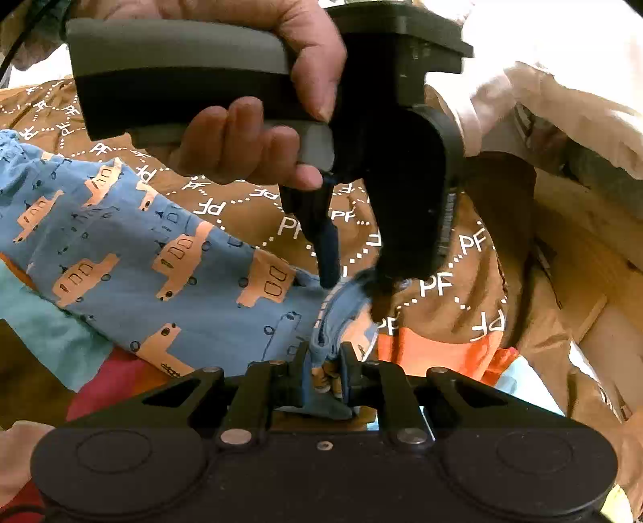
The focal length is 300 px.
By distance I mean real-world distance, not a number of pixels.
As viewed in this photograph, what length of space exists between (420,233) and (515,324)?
0.19 meters

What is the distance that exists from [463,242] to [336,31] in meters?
0.26

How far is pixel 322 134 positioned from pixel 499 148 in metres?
0.42

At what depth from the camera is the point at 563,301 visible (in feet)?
1.05

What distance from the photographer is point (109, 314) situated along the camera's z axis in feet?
0.67

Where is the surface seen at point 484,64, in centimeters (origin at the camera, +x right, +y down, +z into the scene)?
(18.0, -24.1, 24.0)

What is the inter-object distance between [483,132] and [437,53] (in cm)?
26.6

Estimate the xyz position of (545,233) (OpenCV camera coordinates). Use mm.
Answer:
(343, -69, 372)

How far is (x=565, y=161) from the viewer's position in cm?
38.6

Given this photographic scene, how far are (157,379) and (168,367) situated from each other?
13 millimetres

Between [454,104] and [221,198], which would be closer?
[454,104]

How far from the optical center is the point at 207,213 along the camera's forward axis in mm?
323

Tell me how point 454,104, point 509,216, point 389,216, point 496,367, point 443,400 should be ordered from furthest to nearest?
point 509,216 → point 454,104 → point 496,367 → point 389,216 → point 443,400

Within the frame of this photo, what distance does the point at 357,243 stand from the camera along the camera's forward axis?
0.33m

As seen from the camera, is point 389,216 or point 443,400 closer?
point 443,400

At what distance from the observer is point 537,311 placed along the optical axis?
256 millimetres

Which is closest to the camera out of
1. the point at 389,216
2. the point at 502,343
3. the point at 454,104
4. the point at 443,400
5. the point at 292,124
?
the point at 443,400

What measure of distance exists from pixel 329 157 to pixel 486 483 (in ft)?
0.48

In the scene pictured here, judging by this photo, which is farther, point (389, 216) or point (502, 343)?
point (502, 343)

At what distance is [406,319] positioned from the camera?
0.850 ft

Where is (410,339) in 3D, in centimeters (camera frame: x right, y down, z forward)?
(7.0, 4.9, 23.5)

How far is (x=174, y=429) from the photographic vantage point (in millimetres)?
53

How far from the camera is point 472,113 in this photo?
27.7cm
